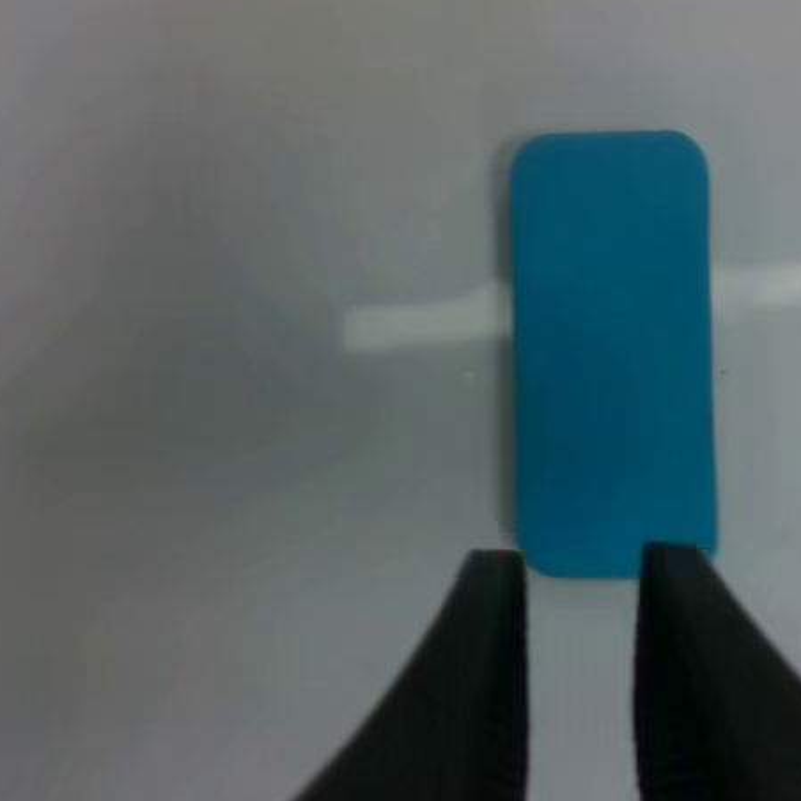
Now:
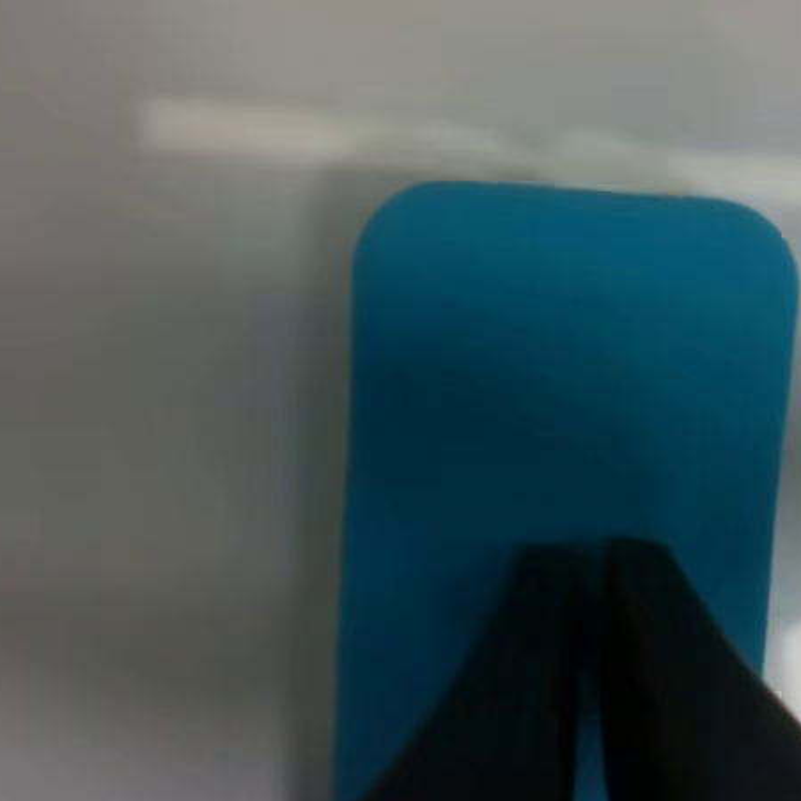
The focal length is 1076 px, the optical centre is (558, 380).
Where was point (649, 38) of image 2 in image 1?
[451, 47]
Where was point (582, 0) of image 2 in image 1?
[420, 38]
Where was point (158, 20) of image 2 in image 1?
[250, 83]
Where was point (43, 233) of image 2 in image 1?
[213, 177]
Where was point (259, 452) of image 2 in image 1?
[310, 252]
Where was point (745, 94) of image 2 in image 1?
[497, 61]
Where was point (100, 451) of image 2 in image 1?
[245, 264]
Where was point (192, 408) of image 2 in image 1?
[280, 239]
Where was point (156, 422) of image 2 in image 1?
[267, 248]
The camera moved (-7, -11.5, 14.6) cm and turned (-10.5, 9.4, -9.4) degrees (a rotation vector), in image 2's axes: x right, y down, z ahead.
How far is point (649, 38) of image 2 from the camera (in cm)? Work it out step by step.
Match in image 1: (451, 47)
Lens distortion: small
Without the rotation = (451, 47) rotated by (10.5, -9.4, 9.4) degrees = (332, -228)
Disparity in x = 332 − 649 = -317 px
Pixels from centre = 332 − 558 = -226 px
Depth = (focal length × move right − pixels from centre × move ahead) / disparity = (1076 × (-7) − (-226) × 14.6) / (-317) = (-7532 − (-3299.6)) / (-317) = -4232.4 / (-317) = 13.4 cm
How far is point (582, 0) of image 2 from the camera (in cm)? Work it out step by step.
Match in image 1: (420, 38)
Lens distortion: small
Without the rotation = (420, 38) rotated by (10.5, -9.4, 9.4) degrees = (299, -247)
Disparity in x = 299 − 582 = -283 px
Pixels from centre = 299 − 558 = -259 px
Depth = (focal length × move right − pixels from centre × move ahead) / disparity = (1076 × (-7) − (-259) × 14.6) / (-283) = (-7532 − (-3781.4)) / (-283) = -3750.6 / (-283) = 13.3 cm
